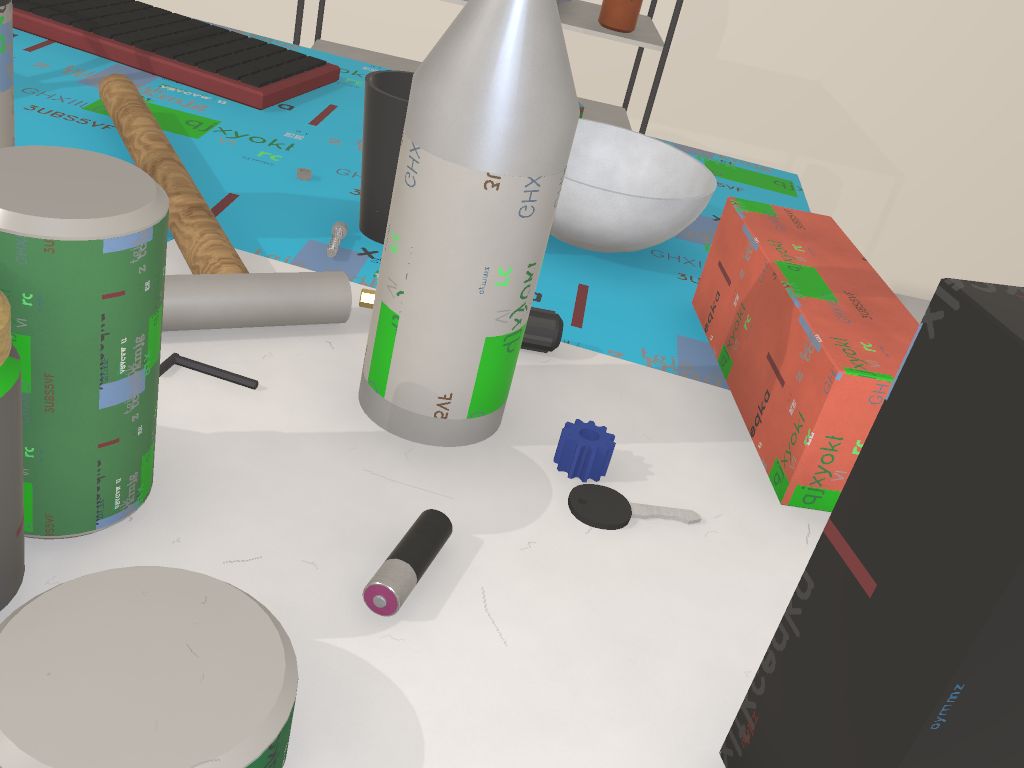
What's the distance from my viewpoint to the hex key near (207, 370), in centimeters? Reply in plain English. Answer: Somewhere near 47.5 centimeters.
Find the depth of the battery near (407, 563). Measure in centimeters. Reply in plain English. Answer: Its depth is about 37.6 centimeters.
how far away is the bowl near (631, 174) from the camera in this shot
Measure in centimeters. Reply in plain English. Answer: The depth is 77.6 centimeters.
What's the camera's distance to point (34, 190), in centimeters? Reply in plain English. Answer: Roughly 32.0 centimeters.
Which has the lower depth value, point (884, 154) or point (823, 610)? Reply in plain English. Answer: Closer: point (823, 610)
